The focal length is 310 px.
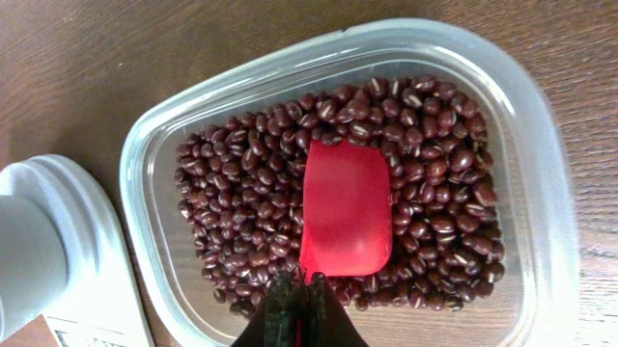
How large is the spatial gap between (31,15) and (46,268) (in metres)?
0.225

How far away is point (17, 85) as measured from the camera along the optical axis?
313 millimetres

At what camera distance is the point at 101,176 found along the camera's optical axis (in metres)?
0.277

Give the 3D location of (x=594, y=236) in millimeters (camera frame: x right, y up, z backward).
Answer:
(119, -26, -128)

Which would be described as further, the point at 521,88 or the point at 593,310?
the point at 593,310

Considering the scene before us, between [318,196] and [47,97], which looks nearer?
[318,196]

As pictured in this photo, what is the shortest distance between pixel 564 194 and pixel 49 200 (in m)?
0.317

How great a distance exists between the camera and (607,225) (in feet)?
0.411

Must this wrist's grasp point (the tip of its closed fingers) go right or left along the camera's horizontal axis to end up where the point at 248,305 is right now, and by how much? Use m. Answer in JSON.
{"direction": "left", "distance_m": 0.027}

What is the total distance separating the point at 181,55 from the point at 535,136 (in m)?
0.208

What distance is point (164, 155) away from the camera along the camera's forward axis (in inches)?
5.57

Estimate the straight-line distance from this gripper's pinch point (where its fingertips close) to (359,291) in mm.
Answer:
42

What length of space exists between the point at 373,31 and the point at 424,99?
0.034 metres

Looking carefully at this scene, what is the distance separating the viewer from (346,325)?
0.062 m

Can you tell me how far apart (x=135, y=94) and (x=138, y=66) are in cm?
2.2

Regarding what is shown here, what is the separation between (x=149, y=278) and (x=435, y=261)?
12.6 centimetres

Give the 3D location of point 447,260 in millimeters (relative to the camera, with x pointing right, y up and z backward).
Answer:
(51, -32, -113)

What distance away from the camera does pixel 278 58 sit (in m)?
0.095

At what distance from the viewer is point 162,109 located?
0.121 meters

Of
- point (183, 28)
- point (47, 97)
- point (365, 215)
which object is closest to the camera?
point (365, 215)

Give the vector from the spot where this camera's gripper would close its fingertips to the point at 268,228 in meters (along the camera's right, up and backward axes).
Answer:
(-0.016, 0.011, -0.040)

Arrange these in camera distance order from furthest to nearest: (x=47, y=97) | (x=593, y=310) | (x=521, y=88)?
1. (x=47, y=97)
2. (x=593, y=310)
3. (x=521, y=88)

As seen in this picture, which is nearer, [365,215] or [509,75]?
[509,75]

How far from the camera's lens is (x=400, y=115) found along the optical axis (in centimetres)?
10.9

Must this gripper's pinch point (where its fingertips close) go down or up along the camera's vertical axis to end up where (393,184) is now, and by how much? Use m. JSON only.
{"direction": "up", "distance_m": 0.031}

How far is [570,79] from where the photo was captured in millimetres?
122

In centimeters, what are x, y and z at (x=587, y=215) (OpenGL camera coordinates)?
(11.6, -1.7, -12.8)
